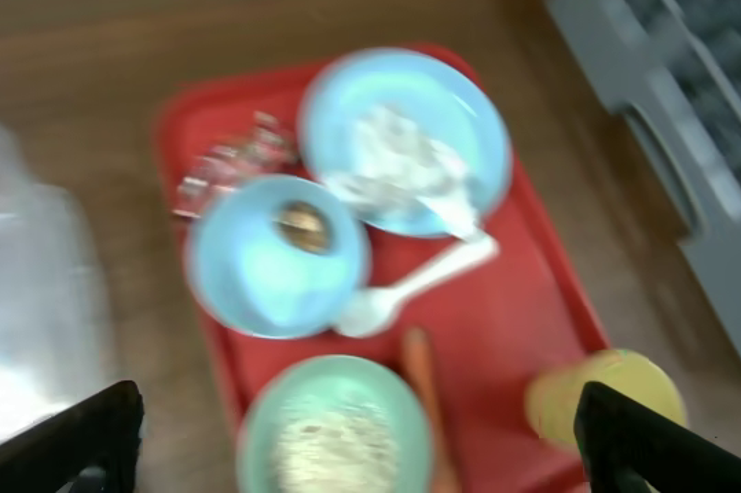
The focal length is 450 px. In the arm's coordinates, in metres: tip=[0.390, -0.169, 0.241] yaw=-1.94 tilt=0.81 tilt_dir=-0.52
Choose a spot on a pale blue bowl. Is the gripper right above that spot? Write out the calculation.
Pale blue bowl: at (275, 289)
Where the gripper would land: (310, 404)
Gap right in the picture ≈ -0.030 m
Gap up in the picture ≈ 0.084 m
Picture right, in the arm's axes = (cos(yaw), sin(yaw)) = (cos(-1.94), sin(-1.94)) = (-0.361, -0.933)
Picture up, in the arm's axes = (-sin(yaw), cos(yaw)) = (0.933, -0.361)
Move = gap right × picture right + gap up × picture up = -0.030 × (-0.361, -0.933) + 0.084 × (0.933, -0.361) = (0.089, -0.002) m
New position = tip + move = (0.390, -0.169) + (0.089, -0.002) = (0.479, -0.171) m
Length of the move = √(0.089² + (-0.002)²) = 0.089 m
Lined up (within 0.02 m)? 0.089 ≥ 0.02, so no
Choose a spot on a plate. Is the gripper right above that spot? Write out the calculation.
Plate: at (333, 382)
Where the gripper would land: (310, 404)
Gap right in the picture ≈ 0.016 m
Gap up in the picture ≈ 0.015 m
Picture right, in the arm's axes = (cos(yaw), sin(yaw)) = (cos(-1.94), sin(-1.94)) = (-0.361, -0.933)
Picture up, in the arm's axes = (-sin(yaw), cos(yaw)) = (0.933, -0.361)
Move = gap right × picture right + gap up × picture up = 0.016 × (-0.361, -0.933) + 0.015 × (0.933, -0.361) = (0.008, -0.020) m
New position = tip + move = (0.390, -0.169) + (0.008, -0.020) = (0.398, -0.189) m
Length of the move = √(0.008² + (-0.020)²) = 0.022 m
Lined up (within 0.02 m)? 0.022 ≥ 0.02, so no
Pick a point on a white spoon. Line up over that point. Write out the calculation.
White spoon: at (370, 313)
Where the gripper would land: (310, 404)
Gap right in the picture ≈ 0.043 m
Gap up in the picture ≈ 0.066 m
Picture right, in the arm's axes = (cos(yaw), sin(yaw)) = (cos(-1.94), sin(-1.94)) = (-0.361, -0.933)
Picture up, in the arm's axes = (-sin(yaw), cos(yaw)) = (0.933, -0.361)
Move = gap right × picture right + gap up × picture up = 0.043 × (-0.361, -0.933) + 0.066 × (0.933, -0.361) = (0.046, -0.064) m
New position = tip + move = (0.390, -0.169) + (0.046, -0.064) = (0.436, -0.233) m
Length of the move = √(0.046² + (-0.064)²) = 0.079 m
Lined up already (within 0.02 m)? 0.079 ≥ 0.02, so no
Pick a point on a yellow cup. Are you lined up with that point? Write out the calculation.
Yellow cup: at (624, 370)
Where the gripper would land: (310, 404)
Gap right in the picture ≈ 0.197 m
Gap up in the picture ≈ 0.022 m
Picture right, in the arm's axes = (cos(yaw), sin(yaw)) = (cos(-1.94), sin(-1.94)) = (-0.361, -0.933)
Picture up, in the arm's axes = (-sin(yaw), cos(yaw)) = (0.933, -0.361)
Move = gap right × picture right + gap up × picture up = 0.197 × (-0.361, -0.933) + 0.022 × (0.933, -0.361) = (-0.051, -0.192) m
New position = tip + move = (0.390, -0.169) + (-0.051, -0.192) = (0.339, -0.361) m
Length of the move = √((-0.051)² + (-0.192)²) = 0.199 m
Lined up (within 0.02 m)? 0.199 ≥ 0.02, so no
